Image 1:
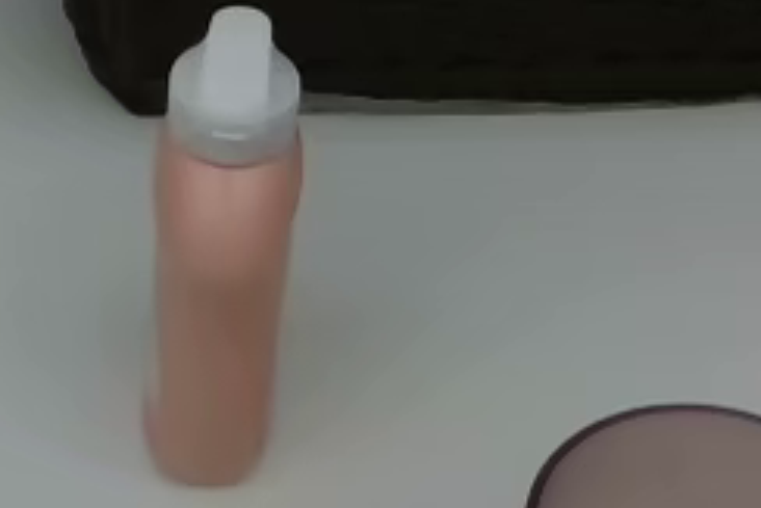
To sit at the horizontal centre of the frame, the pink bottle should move right.
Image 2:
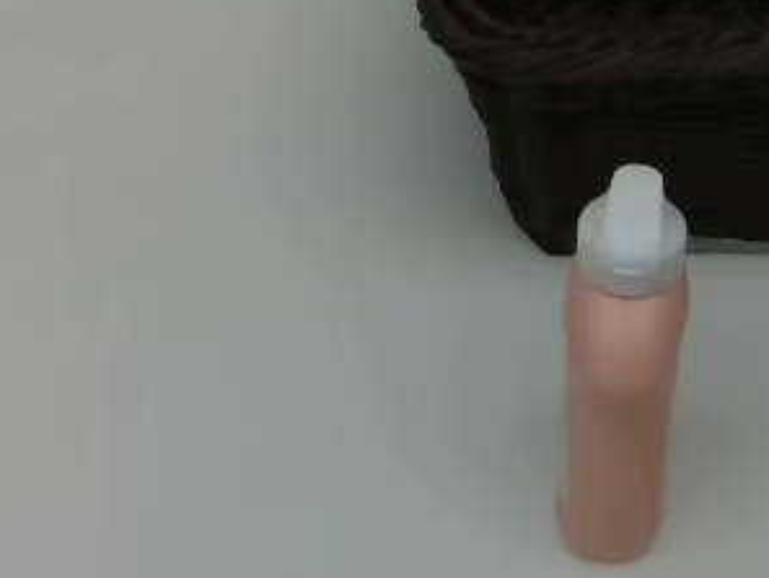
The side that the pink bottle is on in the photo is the right.
